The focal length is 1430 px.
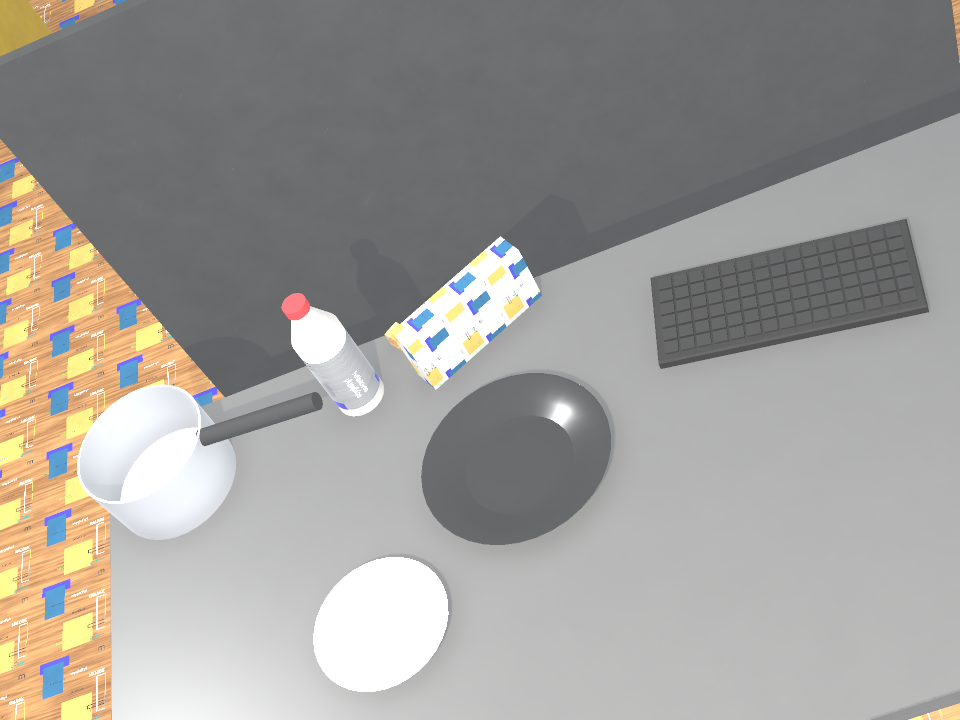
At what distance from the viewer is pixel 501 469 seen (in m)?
1.641

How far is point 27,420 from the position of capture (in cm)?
313.2

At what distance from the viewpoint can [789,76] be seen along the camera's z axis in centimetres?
210.2

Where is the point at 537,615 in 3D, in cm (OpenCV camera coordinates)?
(6.1, 27.1, 151.9)

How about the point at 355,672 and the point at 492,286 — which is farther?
the point at 492,286

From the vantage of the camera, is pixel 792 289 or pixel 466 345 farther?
pixel 466 345

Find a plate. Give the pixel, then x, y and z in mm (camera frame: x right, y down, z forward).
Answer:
[380, 624], at (-109, 291, 1577)

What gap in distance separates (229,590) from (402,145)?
28.45 inches

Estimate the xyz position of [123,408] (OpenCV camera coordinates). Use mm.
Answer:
(-449, 61, 1805)

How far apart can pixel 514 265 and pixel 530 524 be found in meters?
0.329

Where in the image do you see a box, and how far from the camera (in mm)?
(467, 313), 1714 mm

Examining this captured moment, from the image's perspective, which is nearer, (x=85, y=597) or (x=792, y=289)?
(x=792, y=289)

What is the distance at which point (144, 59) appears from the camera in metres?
1.887

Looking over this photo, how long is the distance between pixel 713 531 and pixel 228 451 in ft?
2.059

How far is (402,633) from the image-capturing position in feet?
5.119

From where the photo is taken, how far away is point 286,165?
6.769ft

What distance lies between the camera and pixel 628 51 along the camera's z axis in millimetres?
2016

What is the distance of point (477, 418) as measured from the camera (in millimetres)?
1688

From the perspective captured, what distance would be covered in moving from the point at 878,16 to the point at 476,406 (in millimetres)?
866
